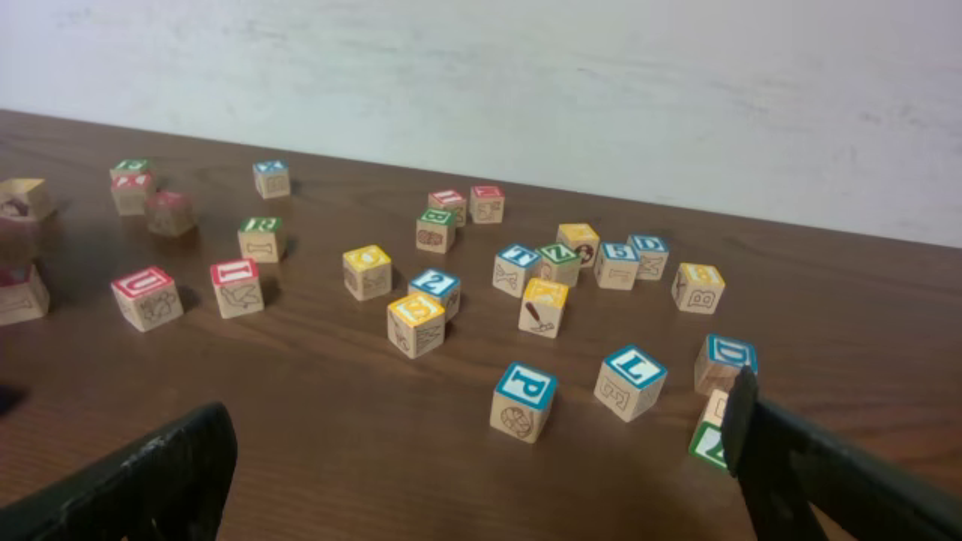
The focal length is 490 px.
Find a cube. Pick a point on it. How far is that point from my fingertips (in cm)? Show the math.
Where the fingertips would meet: pixel (475, 447), depth ≈ 9.5 cm
Cube: pixel (633, 374), depth ≈ 30.2 cm
Ahead = object depth - fingertip depth = 30.2 - 9.5 = 20.7 cm
Right of the fingertips ≈ 9.8 cm
Down from the fingertips ≈ 3.1 cm
Distance = sqrt(ahead^2 + right^2 + down^2) = sqrt(20.7^2 + 9.8^2 + 3.1^2) = 23.1 cm
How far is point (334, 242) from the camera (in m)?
0.46
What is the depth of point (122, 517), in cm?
6.4
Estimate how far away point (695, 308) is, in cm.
41.5
